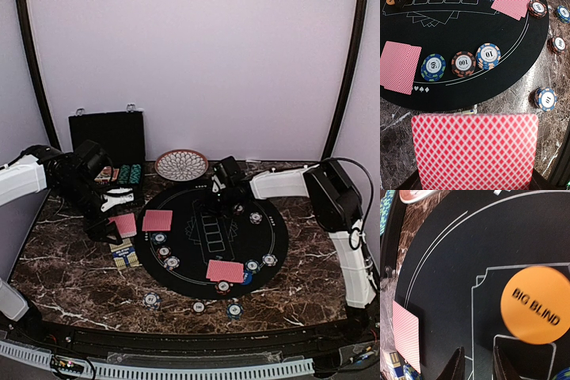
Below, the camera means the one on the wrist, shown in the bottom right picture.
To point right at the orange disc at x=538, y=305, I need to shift 4 centimeters right and 4 centimeters up.
